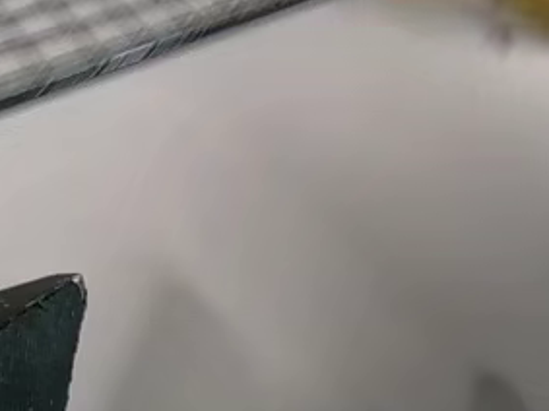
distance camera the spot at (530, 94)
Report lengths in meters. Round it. Maybe 0.16 meters.
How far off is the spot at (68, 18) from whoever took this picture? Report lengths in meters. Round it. Estimated at 0.18 meters.
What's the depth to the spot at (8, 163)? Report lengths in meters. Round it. Approximately 0.15 meters.
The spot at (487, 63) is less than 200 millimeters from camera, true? Yep.
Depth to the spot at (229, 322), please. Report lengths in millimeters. 121 millimeters, roughly.
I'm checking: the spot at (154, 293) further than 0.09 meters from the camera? Yep.
